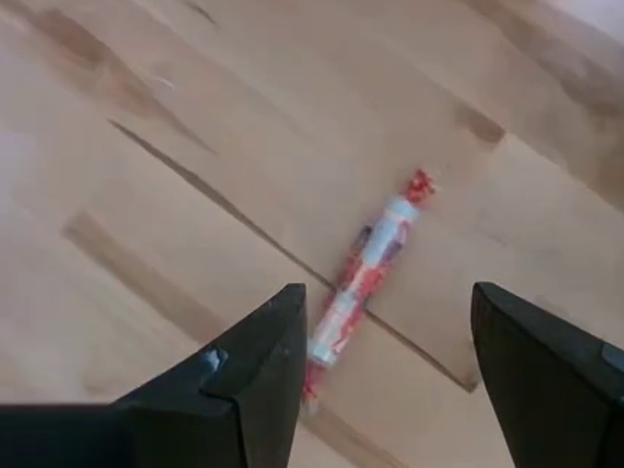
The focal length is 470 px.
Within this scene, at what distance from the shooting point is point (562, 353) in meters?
0.07

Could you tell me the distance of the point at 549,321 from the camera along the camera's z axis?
82 millimetres

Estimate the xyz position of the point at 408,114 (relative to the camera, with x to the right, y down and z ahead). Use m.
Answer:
(0.037, -0.045, 0.176)

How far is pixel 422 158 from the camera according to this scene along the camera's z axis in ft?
0.57

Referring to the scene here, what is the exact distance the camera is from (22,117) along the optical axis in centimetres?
19.0

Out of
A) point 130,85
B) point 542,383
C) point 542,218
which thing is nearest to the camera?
point 542,383

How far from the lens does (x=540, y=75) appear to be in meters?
0.17

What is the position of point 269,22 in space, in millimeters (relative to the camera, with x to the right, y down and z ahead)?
(-16, -83, 186)

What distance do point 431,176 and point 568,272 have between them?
0.201 feet

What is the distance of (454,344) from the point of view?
16.5 cm

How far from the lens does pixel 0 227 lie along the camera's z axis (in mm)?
185

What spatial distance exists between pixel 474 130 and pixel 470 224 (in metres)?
0.04

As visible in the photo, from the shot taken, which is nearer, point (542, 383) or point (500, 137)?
point (542, 383)

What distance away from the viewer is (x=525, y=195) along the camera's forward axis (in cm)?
16.9

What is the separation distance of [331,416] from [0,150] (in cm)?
15.9

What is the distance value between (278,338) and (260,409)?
0.01 meters

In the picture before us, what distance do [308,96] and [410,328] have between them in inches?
3.75

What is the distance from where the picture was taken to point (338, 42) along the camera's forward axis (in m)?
0.18

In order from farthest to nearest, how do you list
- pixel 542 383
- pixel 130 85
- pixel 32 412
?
pixel 130 85, pixel 542 383, pixel 32 412

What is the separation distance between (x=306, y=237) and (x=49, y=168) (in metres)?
0.10

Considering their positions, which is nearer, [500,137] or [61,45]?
[500,137]

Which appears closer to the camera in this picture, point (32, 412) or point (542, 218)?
point (32, 412)

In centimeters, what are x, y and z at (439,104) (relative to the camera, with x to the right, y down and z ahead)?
(4.9, -5.0, 17.6)
